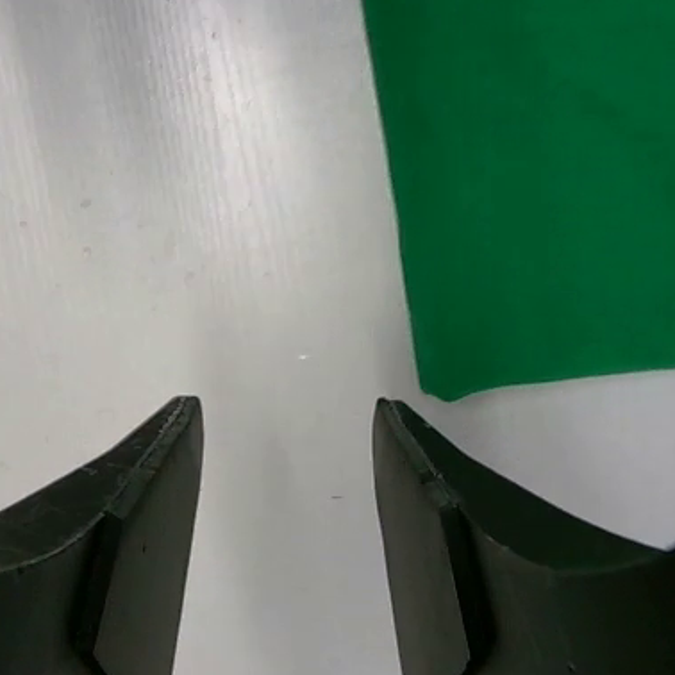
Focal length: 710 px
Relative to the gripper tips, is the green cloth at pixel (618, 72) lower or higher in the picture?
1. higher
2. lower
1
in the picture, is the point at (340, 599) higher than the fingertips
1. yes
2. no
2
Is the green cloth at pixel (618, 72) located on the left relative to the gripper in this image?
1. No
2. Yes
1
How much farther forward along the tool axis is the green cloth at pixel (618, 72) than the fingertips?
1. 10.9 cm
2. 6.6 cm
1
